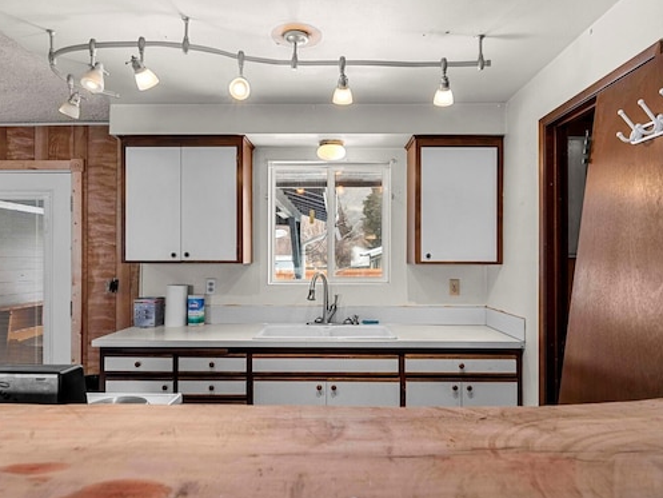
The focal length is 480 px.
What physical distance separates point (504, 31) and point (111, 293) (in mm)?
2999

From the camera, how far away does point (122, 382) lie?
2.72 meters

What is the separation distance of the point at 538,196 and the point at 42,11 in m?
2.41

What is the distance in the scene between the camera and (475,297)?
11.1 feet

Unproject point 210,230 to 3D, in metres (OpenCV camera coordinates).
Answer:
(-0.79, -0.12, 3.09)

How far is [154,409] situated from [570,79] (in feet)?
7.52

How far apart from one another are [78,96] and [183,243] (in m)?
1.08

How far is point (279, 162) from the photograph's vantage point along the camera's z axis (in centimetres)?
347

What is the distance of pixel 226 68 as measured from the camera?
8.18 feet

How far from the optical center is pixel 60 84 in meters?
2.79

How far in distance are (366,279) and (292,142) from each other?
1.11m

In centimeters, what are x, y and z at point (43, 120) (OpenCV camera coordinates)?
(-210, -93, 347)

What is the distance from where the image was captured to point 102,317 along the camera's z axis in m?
3.45

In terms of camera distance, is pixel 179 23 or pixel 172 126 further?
pixel 172 126

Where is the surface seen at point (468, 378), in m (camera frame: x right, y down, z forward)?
(0.78, 0.74, 2.71)

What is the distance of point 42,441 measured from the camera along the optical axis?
1.63 ft

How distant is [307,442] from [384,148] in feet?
10.3

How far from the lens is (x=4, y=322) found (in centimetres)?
350

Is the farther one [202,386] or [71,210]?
[71,210]

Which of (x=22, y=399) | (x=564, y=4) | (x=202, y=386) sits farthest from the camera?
(x=202, y=386)

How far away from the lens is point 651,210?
138 cm

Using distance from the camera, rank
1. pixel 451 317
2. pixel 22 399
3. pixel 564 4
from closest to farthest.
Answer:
pixel 22 399 < pixel 564 4 < pixel 451 317

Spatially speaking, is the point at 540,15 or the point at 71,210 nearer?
the point at 540,15
